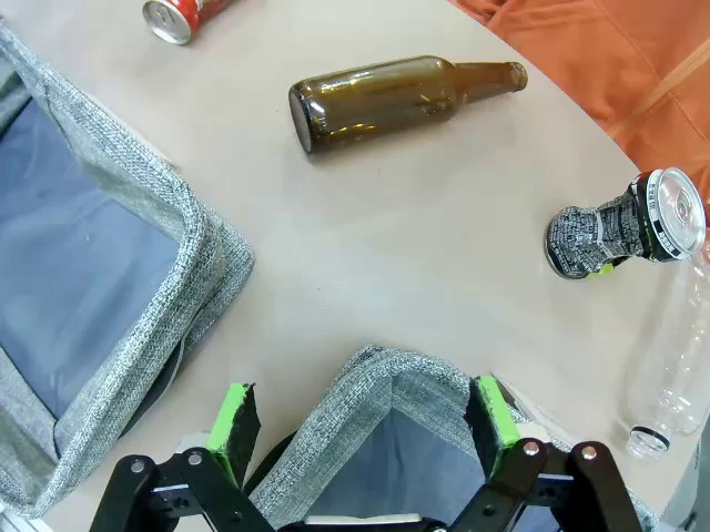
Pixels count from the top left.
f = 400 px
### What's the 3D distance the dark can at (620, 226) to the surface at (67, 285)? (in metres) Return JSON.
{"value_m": 0.380}

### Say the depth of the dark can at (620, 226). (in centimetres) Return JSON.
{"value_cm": 22.0}

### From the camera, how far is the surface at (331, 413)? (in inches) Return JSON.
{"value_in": 6.8}

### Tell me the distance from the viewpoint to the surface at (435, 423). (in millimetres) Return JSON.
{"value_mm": 255}

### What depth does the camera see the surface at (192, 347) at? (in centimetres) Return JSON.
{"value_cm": 24.4}

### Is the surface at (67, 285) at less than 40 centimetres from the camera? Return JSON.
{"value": true}

